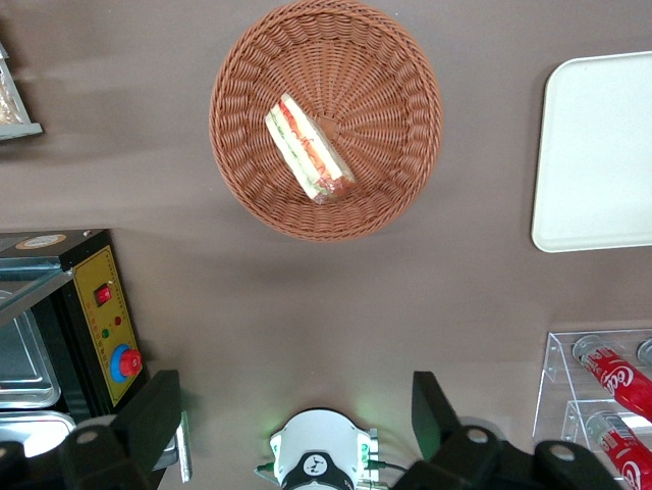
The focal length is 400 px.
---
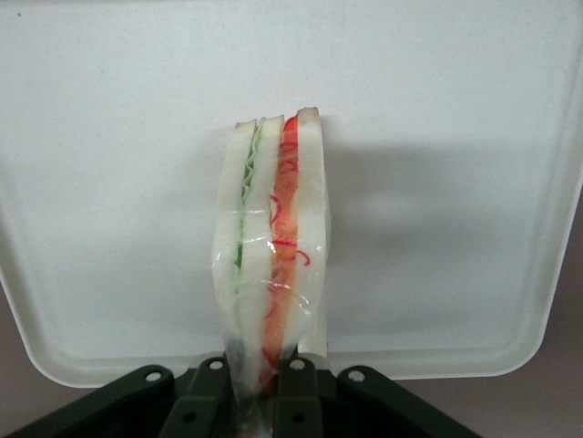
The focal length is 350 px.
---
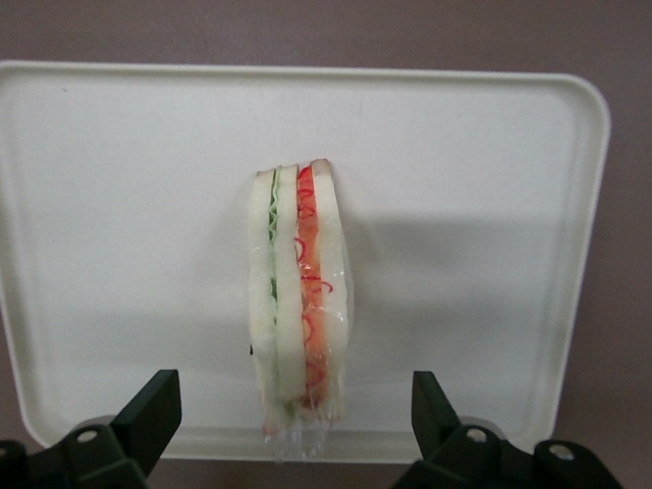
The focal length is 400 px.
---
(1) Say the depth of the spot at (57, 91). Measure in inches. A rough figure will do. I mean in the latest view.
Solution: The range from the camera to the spot at (57, 91) is 9 inches.
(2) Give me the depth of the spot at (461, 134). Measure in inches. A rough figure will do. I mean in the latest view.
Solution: The spot at (461, 134) sits 9 inches from the camera.
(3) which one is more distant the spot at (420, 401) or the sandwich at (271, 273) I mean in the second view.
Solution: Ranking the spot at (420, 401) and the sandwich at (271, 273) by depth, the farther comes out as the sandwich at (271, 273).
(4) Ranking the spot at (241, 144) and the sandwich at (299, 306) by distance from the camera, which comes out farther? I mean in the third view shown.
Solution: Of the spot at (241, 144) and the sandwich at (299, 306), the more distant from the viewpoint is the spot at (241, 144).
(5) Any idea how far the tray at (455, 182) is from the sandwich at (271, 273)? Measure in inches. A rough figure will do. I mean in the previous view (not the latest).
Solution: A string stretched from the tray at (455, 182) to the sandwich at (271, 273) would measure 6 inches.
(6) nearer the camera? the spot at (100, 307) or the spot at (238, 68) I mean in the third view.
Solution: In the depth comparison of the spot at (100, 307) and the spot at (238, 68), the closer one is the spot at (238, 68).
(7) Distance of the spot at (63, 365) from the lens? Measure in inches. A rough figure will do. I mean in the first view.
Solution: From the lens, the spot at (63, 365) is about 21 inches away.
